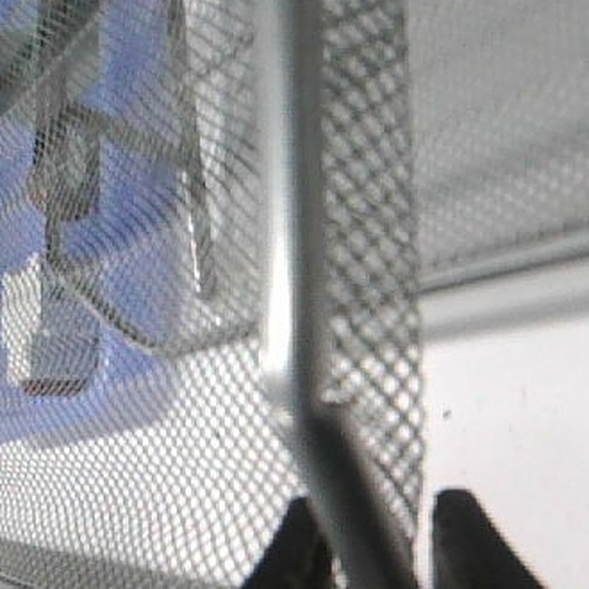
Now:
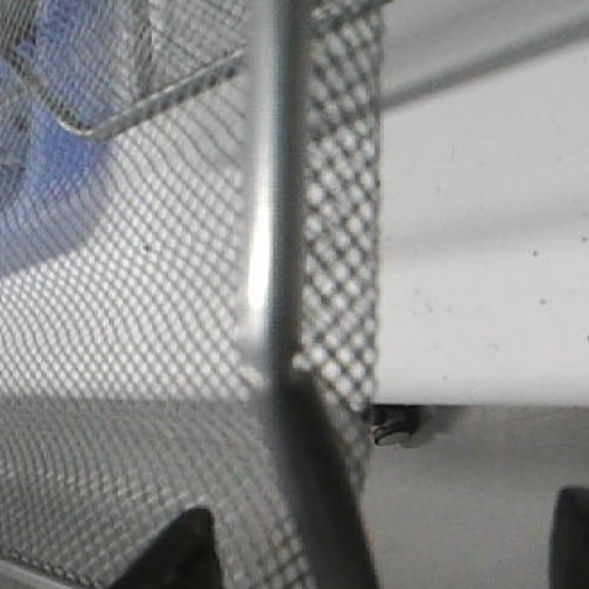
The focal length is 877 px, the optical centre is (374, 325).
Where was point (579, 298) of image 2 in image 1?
out of view
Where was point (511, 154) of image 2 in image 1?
[588, 407]
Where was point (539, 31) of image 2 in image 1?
out of view
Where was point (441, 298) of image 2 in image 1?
hidden
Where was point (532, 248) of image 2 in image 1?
out of view
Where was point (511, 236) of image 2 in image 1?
out of view
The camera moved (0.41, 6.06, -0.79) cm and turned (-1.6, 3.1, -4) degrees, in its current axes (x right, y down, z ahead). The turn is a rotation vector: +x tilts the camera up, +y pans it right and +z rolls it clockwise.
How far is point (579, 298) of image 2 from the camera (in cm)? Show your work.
Same point in image 1: out of view, so can't triangulate
Depth ≈ 20.5 cm
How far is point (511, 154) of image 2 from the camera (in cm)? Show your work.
Same point in image 1: (588, 407)
Lens distortion: small
With the camera's turn undone = (588, 407) rotated by (1.6, -3.1, 4) degrees = (533, 394)
Shift in y = 394 - 154 = 240 px
Pixels from centre = 394 - 325 = 69 px
Depth = (focal length · move down - pixels from centre · move ahead) / shift = (877 · 6.06 - 69 · (-0.79)) / 240 = (5314.62 - (-54.51)) / 240 = 5369.13 / 240 = 22.4 cm
